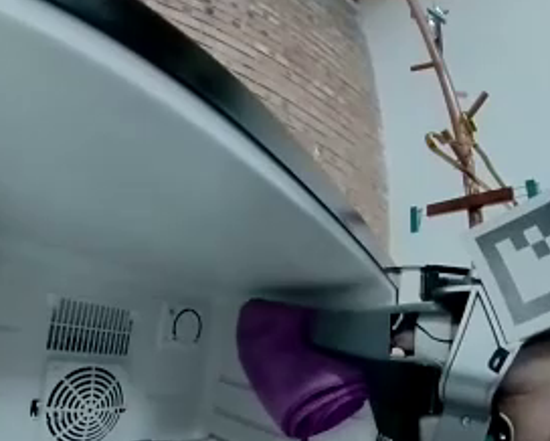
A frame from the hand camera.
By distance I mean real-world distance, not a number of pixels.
A straight line from the point at (213,104) to the point at (342,314) would be 0.17 m long.
The point at (79,397) appears at a camera distance of 0.20 m.
Of the two, the point at (213,104) and the point at (342,314), the one nearest the camera is the point at (213,104).
